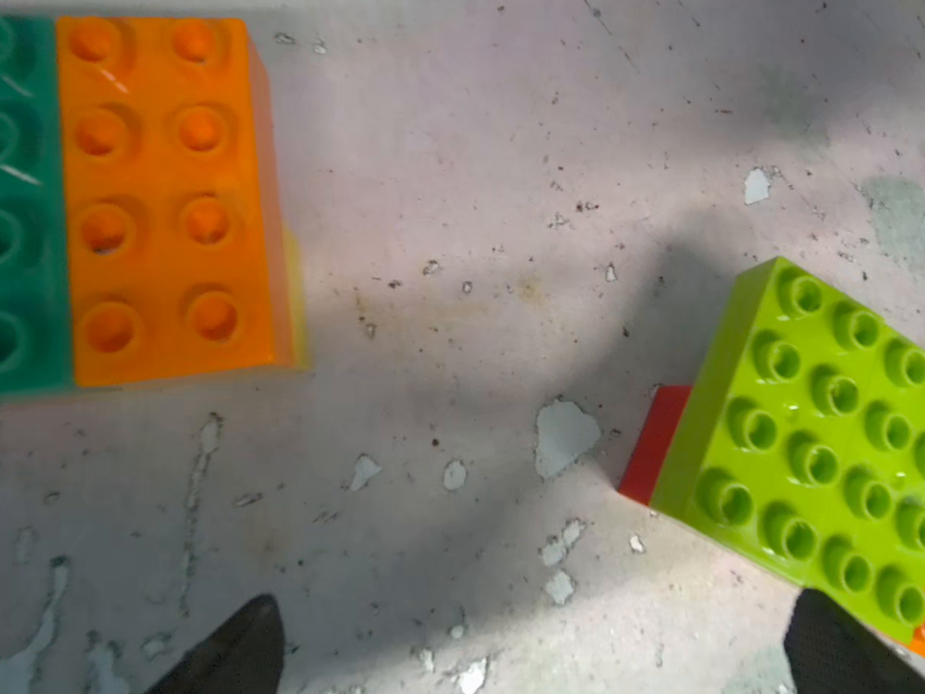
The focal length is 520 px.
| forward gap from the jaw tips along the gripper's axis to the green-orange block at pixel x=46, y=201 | 1 inch |
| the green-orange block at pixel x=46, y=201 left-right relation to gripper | Left |
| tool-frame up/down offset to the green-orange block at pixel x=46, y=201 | Up: 6.3 cm |
